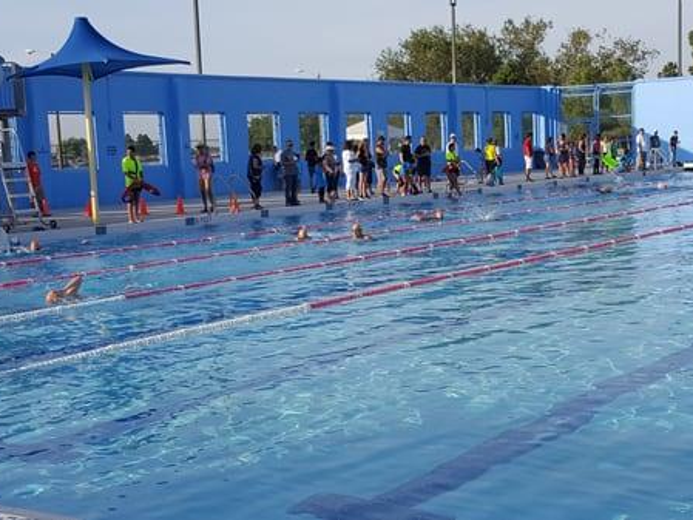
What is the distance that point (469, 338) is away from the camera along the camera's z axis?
759cm

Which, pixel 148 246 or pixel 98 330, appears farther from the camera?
pixel 148 246

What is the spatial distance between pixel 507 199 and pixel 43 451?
17.8 m

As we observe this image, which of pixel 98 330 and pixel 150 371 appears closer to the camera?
pixel 150 371

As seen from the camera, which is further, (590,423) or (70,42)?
(70,42)

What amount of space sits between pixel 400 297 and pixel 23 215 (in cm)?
1249

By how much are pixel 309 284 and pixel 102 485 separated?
6164 millimetres

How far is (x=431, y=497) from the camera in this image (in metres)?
4.37

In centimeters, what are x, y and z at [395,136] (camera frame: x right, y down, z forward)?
(163, -407, 3424)

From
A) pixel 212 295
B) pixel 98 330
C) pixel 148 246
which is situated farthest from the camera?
pixel 148 246

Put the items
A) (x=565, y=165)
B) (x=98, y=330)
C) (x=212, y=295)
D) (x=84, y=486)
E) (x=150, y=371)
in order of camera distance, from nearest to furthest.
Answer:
(x=84, y=486) < (x=150, y=371) < (x=98, y=330) < (x=212, y=295) < (x=565, y=165)

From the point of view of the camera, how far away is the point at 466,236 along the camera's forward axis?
49.1 ft

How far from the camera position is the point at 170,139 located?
26.1 meters

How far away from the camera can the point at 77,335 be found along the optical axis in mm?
8577

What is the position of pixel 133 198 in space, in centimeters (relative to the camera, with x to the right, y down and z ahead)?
(-371, -108, 1831)

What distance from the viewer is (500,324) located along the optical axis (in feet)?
26.5

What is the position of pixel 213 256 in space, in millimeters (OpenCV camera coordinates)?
(-1768, -41, 13978)

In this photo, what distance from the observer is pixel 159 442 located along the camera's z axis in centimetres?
544

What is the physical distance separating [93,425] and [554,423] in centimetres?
253

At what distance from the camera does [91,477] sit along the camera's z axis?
4.92 m

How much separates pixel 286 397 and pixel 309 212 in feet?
47.8

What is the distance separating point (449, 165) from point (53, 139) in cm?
891

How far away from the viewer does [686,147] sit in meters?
34.9
